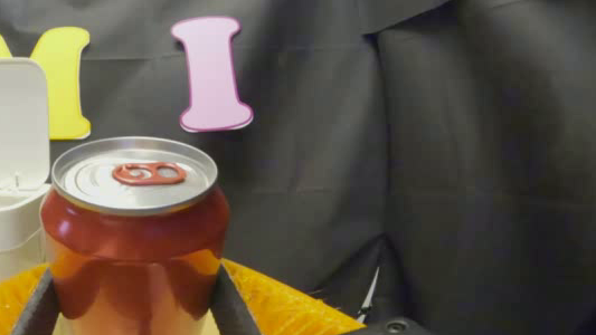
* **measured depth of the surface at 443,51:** 66.3 cm
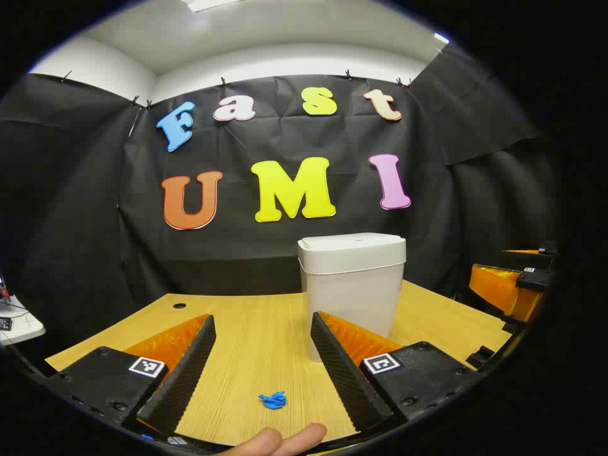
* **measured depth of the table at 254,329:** 45.7 cm
